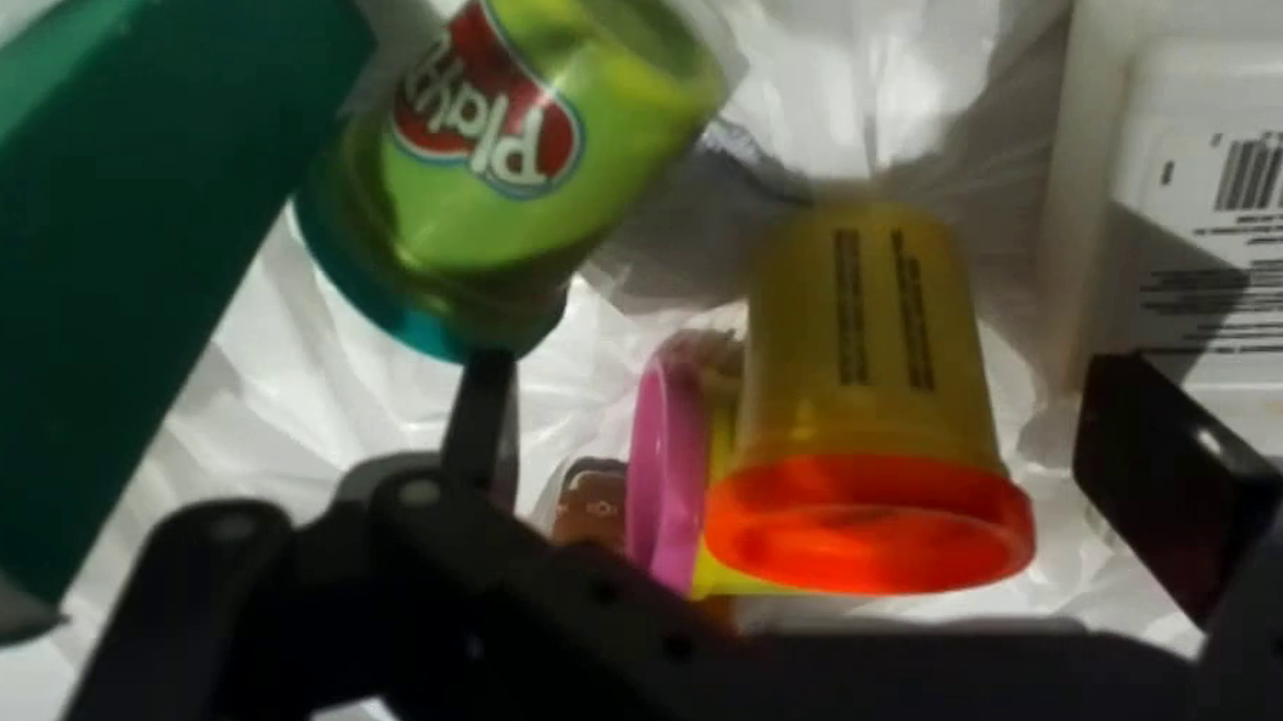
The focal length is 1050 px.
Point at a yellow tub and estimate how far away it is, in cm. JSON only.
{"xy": [866, 336], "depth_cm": 16.8}
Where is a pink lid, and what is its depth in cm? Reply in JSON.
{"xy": [665, 468], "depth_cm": 20.2}
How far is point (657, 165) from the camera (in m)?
0.15
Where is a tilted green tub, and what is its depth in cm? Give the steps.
Location: (501, 136)
Opposite edges: (417, 63), (606, 238)
Apparent size = sqrt((606 - 417)^2 + (238 - 63)^2) = 258 px
Physical size ≈ 3.8 cm
Depth = focal length * physical size / apparent size = 1050 * 3.8 / 258 = 15.5 cm
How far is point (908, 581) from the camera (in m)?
0.17
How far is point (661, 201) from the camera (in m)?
0.19
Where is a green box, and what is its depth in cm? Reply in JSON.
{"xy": [42, 192], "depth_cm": 11.5}
